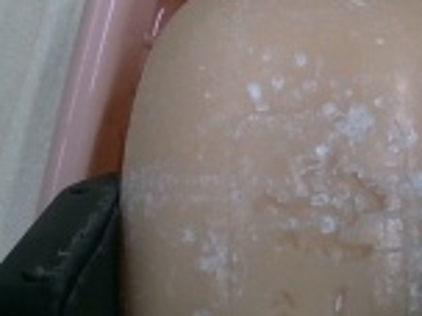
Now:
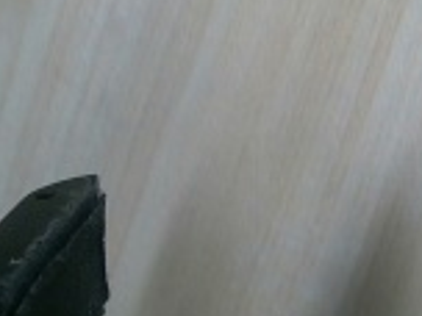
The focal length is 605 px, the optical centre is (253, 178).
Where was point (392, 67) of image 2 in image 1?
out of view
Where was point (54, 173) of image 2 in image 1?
out of view
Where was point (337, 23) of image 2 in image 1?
out of view
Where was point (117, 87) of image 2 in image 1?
out of view
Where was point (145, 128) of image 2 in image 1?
out of view
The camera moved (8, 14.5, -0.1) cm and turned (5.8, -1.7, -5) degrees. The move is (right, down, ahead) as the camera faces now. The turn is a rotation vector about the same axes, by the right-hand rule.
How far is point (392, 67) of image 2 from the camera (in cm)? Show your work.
Same point in image 1: out of view, so can't triangulate
Depth ~ 13.1 cm
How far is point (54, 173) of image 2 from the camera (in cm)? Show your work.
Same point in image 1: out of view, so can't triangulate
Depth ~ 12.8 cm
